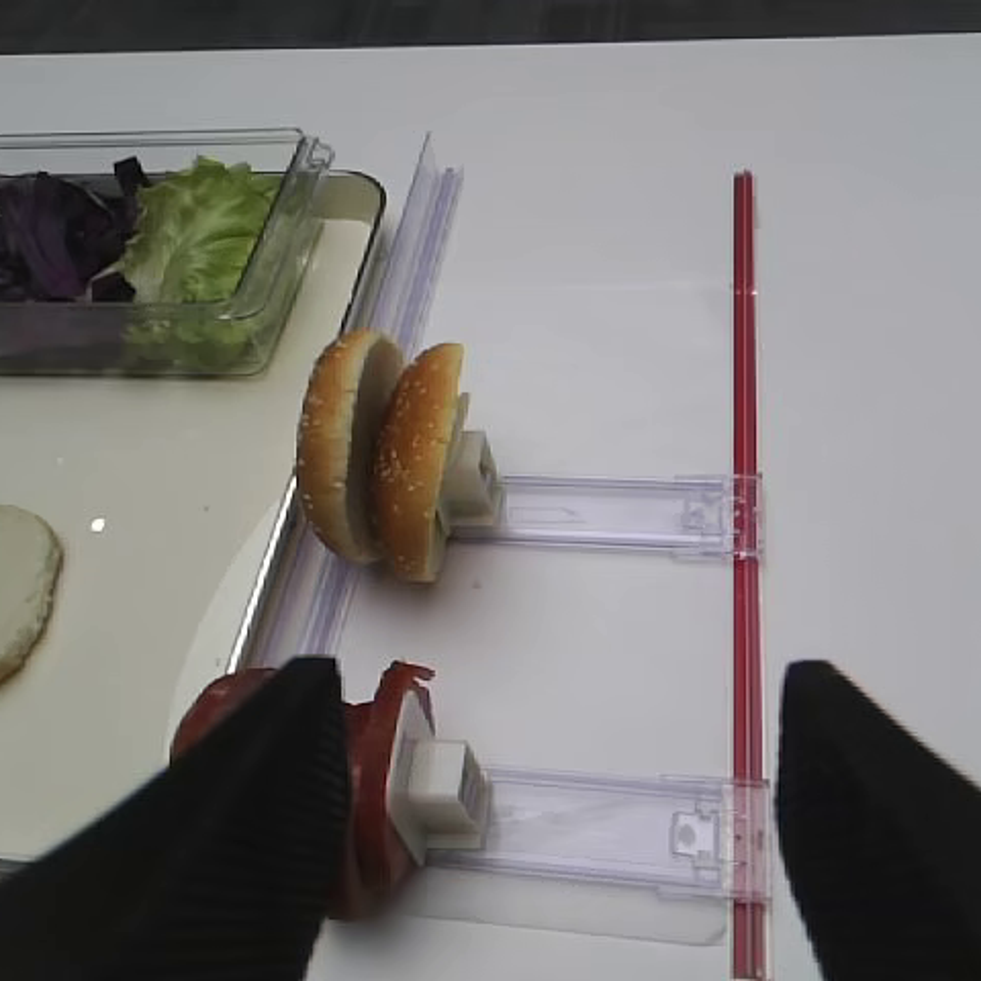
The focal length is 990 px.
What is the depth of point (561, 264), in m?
0.52
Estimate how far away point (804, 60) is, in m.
0.61
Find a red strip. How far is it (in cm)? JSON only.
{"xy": [751, 914], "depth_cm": 31.7}
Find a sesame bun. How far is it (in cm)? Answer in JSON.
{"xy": [356, 372], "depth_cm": 34.8}
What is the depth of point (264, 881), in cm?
9.2
